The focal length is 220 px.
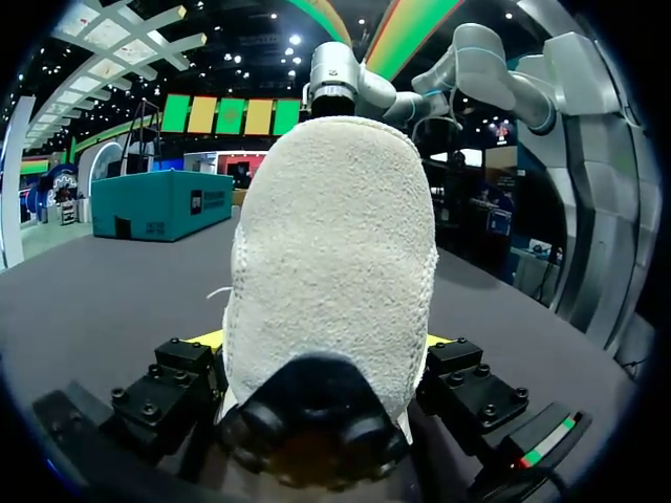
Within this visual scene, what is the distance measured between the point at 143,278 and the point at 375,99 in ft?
1.734

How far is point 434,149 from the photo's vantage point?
7.778 feet

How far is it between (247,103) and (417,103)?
5163mm

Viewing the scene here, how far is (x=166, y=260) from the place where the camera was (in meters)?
0.271

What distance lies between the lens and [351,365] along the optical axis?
4.8 cm

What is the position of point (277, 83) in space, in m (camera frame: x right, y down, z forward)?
(-1.208, -4.006, 4.099)

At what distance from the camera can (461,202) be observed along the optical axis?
96.75 inches

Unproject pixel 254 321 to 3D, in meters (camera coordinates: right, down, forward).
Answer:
(-0.018, 0.018, 0.052)

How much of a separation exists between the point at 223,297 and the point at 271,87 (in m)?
5.667

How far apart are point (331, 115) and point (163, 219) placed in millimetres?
359

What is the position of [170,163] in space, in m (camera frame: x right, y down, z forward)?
(-3.711, -2.047, 3.971)

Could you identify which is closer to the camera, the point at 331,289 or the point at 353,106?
the point at 331,289

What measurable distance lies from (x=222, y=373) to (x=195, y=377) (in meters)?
0.019

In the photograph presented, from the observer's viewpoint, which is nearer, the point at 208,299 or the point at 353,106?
the point at 208,299

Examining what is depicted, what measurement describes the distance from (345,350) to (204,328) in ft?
0.481

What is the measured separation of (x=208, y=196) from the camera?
0.498 m

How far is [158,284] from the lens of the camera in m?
0.199

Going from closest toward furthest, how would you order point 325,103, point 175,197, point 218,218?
point 325,103
point 175,197
point 218,218

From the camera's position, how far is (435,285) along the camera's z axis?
28.1cm

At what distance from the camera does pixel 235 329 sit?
0.174 ft

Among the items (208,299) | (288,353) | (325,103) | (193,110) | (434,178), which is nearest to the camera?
(288,353)

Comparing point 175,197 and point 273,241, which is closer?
point 273,241

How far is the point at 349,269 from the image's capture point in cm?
5.2
